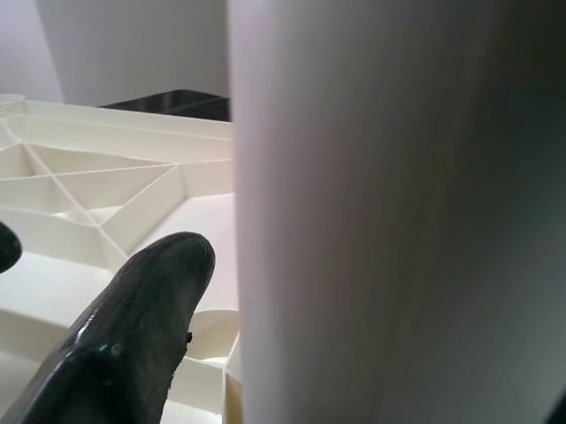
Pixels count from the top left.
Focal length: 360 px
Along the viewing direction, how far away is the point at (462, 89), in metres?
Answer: 0.078 metres
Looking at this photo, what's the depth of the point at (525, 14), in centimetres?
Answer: 7.3 centimetres
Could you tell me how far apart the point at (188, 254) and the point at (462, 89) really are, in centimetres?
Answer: 7.2 centimetres
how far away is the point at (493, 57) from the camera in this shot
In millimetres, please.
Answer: 75 millimetres
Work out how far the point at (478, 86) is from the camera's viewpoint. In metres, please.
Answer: 0.077 metres
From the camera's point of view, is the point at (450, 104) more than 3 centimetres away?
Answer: Yes
